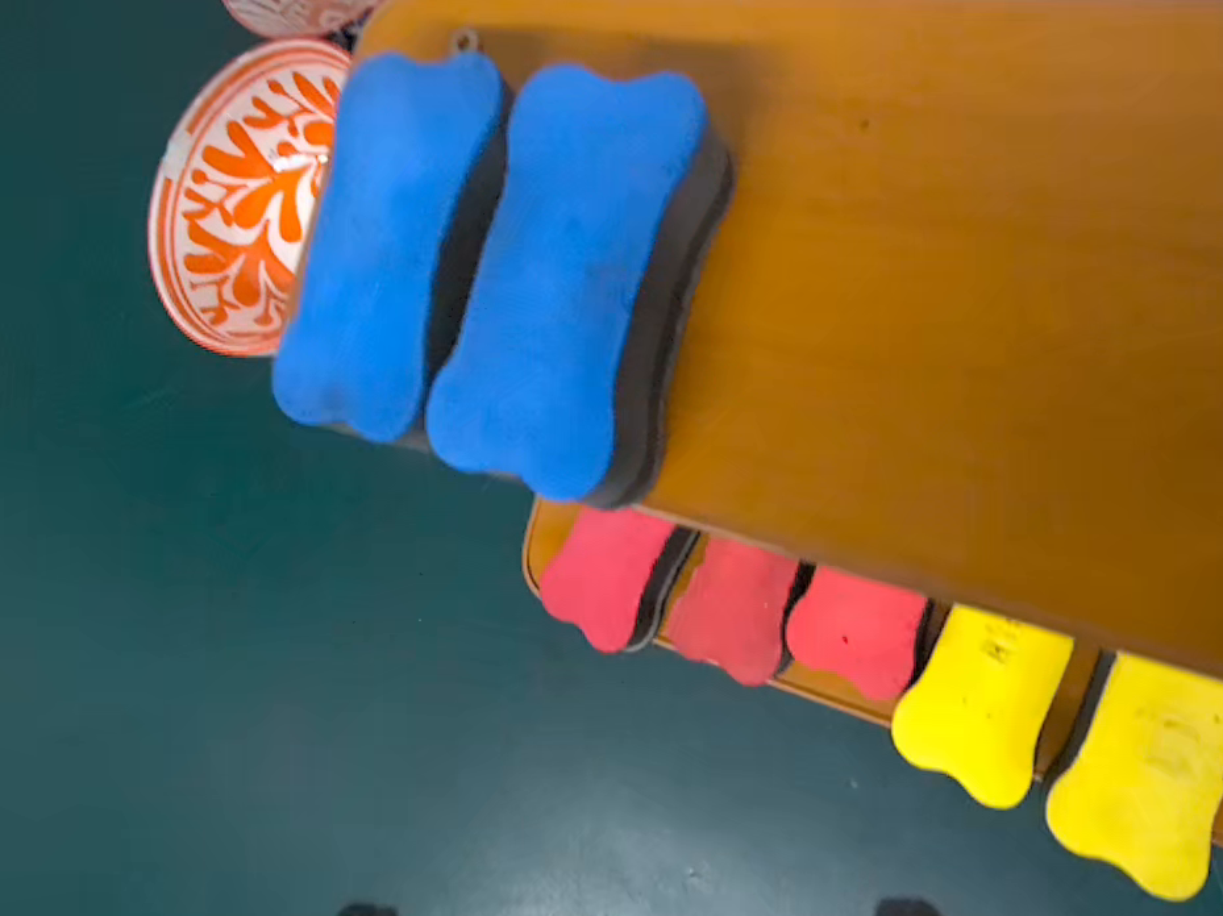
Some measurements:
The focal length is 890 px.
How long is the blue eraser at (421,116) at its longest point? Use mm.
Roughly 69 millimeters
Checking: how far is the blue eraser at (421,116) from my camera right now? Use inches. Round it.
Roughly 7 inches
